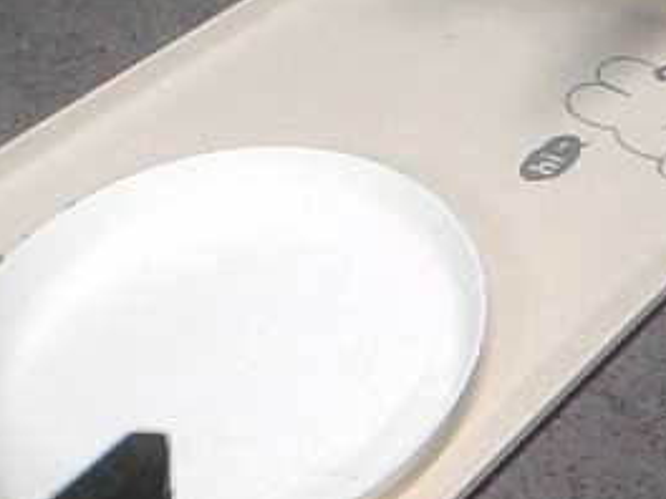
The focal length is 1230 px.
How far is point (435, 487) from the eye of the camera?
1.253 ft

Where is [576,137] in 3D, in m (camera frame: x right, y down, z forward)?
(0.099, -0.046, 0.495)

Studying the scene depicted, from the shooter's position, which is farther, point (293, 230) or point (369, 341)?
point (293, 230)

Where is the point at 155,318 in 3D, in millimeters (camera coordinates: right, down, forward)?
(-64, 25, 458)

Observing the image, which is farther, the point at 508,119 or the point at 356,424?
the point at 508,119

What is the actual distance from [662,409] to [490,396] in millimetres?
56

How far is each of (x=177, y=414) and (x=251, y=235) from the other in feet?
0.28

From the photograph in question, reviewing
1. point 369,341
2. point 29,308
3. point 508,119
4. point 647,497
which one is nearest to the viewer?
point 647,497

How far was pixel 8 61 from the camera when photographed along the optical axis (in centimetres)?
61.3

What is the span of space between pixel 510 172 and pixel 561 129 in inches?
1.28

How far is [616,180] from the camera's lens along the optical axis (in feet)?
1.55

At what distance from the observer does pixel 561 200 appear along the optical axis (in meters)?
0.47

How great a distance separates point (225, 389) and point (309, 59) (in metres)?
0.20

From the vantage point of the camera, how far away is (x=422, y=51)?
0.56m

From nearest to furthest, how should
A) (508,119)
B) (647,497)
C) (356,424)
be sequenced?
(647,497) → (356,424) → (508,119)

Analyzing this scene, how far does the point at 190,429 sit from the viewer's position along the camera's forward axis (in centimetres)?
41.7

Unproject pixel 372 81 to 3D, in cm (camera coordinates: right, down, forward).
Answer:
(1.7, -7.4, 54.7)

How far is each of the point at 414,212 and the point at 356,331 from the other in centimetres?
5.3

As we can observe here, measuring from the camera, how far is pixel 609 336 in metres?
0.40

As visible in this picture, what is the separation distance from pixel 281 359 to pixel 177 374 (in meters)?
0.04

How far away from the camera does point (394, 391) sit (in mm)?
410

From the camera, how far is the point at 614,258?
442 millimetres

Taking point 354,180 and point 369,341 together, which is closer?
point 369,341
